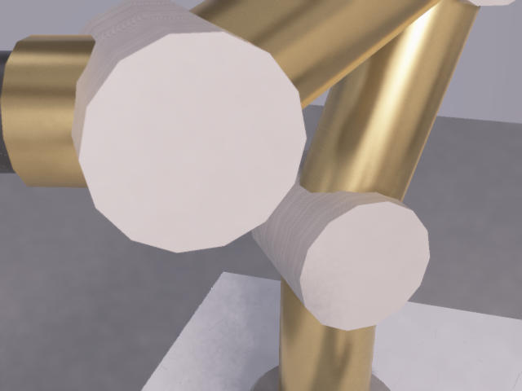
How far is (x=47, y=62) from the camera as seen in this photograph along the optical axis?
300 mm

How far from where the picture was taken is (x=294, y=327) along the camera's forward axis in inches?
19.78

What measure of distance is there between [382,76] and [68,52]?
0.687 feet

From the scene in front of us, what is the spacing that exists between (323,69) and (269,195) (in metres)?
0.080

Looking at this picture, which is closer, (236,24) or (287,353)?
(236,24)

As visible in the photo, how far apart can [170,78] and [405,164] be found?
23.1 centimetres

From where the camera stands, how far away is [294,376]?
1.702 ft

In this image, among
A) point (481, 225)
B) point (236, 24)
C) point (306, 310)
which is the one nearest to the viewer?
point (236, 24)

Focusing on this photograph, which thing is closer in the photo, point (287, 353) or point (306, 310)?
point (306, 310)

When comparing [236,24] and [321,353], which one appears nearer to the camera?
[236,24]

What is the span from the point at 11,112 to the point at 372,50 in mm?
198

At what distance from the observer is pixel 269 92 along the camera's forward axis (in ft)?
0.930

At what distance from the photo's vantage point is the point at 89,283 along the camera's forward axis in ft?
8.445

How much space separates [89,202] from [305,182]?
2951 millimetres

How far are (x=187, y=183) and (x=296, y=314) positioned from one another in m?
0.236

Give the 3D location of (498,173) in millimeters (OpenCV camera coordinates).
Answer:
(1342, -122, 3694)

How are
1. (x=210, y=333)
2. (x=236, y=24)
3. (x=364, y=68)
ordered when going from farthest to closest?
1. (x=210, y=333)
2. (x=364, y=68)
3. (x=236, y=24)

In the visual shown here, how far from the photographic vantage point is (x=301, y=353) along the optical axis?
506mm

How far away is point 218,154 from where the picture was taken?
287 millimetres

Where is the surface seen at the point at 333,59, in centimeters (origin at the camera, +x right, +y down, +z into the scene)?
(3.8, -7.1, 34.2)

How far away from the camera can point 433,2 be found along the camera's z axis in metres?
0.399

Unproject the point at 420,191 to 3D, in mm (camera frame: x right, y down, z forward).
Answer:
(842, -24, 3458)

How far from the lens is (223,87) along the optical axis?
0.276m
